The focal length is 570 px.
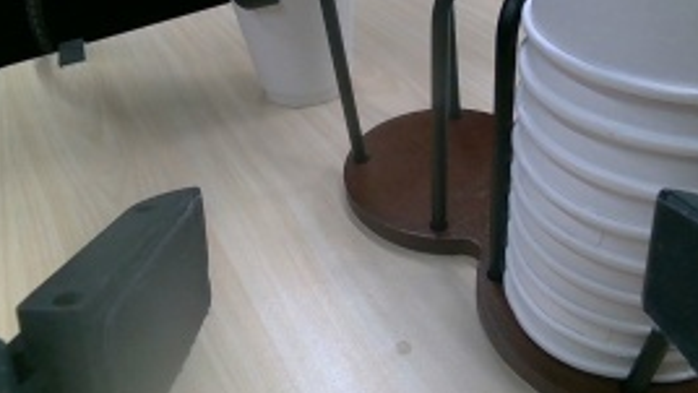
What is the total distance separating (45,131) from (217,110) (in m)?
0.115

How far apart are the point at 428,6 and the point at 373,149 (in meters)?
0.222

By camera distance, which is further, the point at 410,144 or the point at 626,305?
the point at 410,144

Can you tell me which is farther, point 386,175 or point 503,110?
point 386,175

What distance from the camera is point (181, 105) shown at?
1.275 feet

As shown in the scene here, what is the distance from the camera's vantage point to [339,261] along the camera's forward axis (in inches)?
10.32

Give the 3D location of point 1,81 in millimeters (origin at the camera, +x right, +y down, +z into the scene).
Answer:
(-270, -90, 449)

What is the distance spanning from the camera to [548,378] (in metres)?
0.194

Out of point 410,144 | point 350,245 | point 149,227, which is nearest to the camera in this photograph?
point 149,227

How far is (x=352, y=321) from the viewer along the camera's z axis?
23.6 cm

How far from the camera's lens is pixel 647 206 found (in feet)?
0.458

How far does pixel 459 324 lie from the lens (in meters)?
0.228

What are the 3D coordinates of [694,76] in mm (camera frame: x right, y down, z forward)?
(73, -25, 115)

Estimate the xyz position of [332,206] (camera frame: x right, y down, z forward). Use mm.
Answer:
(-8, 5, 292)

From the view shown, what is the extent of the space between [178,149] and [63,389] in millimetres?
292

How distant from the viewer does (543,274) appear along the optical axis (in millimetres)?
183

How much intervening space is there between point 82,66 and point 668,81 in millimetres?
445

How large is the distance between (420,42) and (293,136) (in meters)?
0.140

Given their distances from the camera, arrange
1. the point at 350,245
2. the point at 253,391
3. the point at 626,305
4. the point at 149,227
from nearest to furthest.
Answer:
the point at 149,227
the point at 626,305
the point at 253,391
the point at 350,245

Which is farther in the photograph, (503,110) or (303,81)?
(303,81)

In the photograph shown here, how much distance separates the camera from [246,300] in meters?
0.251

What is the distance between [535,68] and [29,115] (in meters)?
0.371

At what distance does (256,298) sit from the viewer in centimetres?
25.1
